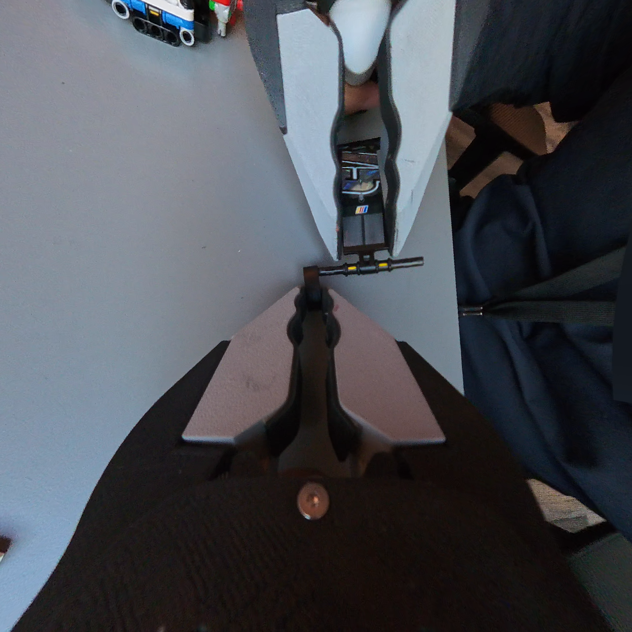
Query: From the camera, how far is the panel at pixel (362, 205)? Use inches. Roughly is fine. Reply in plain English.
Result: Around 6 in.
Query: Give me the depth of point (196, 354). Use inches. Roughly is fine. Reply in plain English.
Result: Looks like 5 in.
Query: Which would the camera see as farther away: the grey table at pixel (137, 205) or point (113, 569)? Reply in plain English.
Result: The grey table at pixel (137, 205) is the more distant one.
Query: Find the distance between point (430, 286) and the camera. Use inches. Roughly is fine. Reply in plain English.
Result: Looks like 8 in.
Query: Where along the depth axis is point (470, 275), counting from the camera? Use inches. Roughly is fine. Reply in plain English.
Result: 10 in or so.
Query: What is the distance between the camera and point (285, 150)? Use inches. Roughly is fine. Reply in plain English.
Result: It's about 7 in away.
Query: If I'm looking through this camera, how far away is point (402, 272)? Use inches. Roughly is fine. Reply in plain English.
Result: I'd estimate 8 in.
